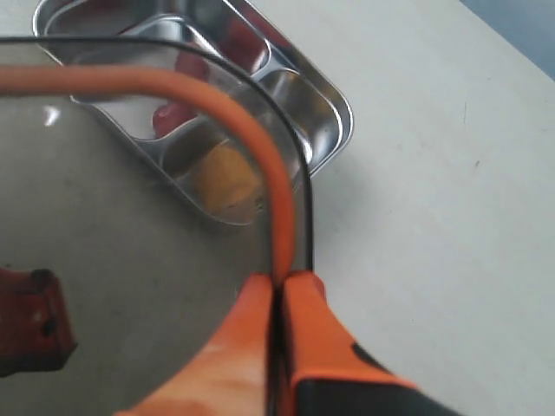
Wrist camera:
camera range to the cheese at pixel 227,178: 32.1 centimetres.
more distant: the point at 340,105 or the point at 349,159: The point at 349,159.
depth to the point at 302,84: 34.6 centimetres.
